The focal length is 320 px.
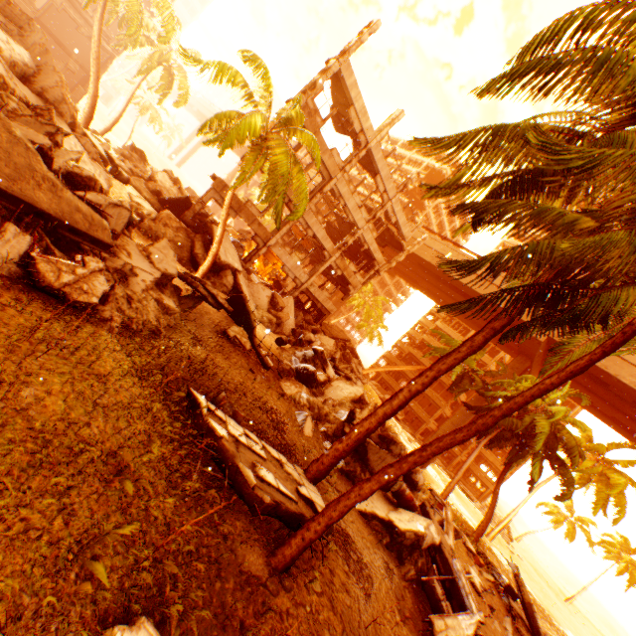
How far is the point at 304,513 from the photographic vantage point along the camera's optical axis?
6000 millimetres

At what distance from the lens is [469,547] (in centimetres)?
1579

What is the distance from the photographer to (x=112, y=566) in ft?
9.84

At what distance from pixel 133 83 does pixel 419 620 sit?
52557mm

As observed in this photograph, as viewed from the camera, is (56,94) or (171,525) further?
(56,94)

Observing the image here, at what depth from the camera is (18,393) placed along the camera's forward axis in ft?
11.3

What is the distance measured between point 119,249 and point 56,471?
7642 millimetres

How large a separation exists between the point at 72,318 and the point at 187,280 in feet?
19.8

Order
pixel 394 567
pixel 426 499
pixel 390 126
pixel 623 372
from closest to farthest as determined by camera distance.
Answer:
1. pixel 394 567
2. pixel 426 499
3. pixel 390 126
4. pixel 623 372

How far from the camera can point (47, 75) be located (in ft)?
37.6

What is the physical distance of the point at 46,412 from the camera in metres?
3.50

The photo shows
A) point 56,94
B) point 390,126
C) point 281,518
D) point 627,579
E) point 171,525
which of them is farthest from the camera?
point 627,579

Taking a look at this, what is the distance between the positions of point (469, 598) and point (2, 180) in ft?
44.6

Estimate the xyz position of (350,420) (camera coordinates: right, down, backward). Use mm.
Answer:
(1291, 4111, -12711)

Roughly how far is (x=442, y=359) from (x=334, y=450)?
347cm

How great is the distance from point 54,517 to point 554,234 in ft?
24.1

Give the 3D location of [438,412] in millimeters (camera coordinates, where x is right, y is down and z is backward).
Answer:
(17145, 13476, -45156)

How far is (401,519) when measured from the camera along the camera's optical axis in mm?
9680

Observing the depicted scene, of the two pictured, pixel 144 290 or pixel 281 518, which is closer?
pixel 281 518

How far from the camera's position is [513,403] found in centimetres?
497

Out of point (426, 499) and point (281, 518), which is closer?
point (281, 518)

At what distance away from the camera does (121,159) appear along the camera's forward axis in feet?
66.6

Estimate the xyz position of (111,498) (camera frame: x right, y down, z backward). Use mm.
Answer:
(-2221, 1943, -3426)
